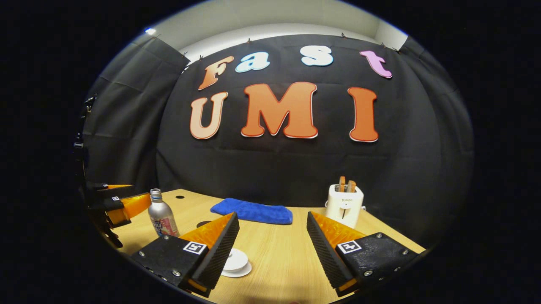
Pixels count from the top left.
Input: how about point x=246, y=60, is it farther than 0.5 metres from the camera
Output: Yes
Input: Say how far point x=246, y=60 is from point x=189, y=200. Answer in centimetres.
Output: Roughly 100.1 centimetres
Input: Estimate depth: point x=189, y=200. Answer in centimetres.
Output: Roughly 57.7 centimetres
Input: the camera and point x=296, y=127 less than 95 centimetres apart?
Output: Yes
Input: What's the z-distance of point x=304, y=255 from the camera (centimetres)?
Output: Roughly 25.5 centimetres
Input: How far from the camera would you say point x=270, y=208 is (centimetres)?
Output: Roughly 56.7 centimetres
